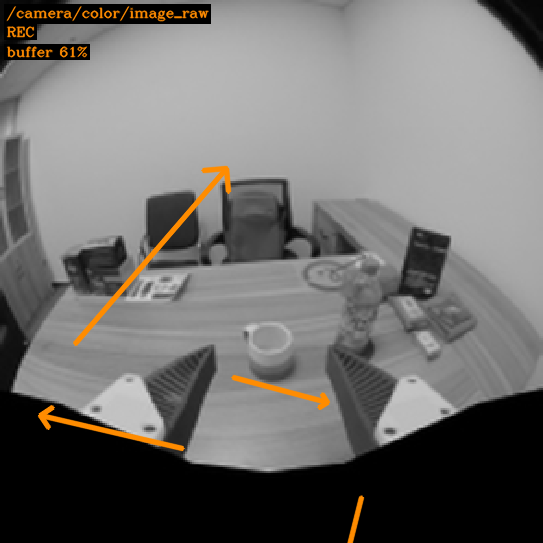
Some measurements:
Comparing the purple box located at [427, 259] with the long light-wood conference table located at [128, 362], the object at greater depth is the purple box.
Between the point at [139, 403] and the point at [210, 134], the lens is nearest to the point at [139, 403].
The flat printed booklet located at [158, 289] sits 648 mm from the camera.
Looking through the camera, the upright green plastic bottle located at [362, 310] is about 370 mm away.
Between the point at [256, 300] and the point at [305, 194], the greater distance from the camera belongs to the point at [305, 194].
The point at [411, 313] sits 477 mm from the camera.
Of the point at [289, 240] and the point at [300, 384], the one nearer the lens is the point at [300, 384].
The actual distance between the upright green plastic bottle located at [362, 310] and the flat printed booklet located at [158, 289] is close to 558 mm.
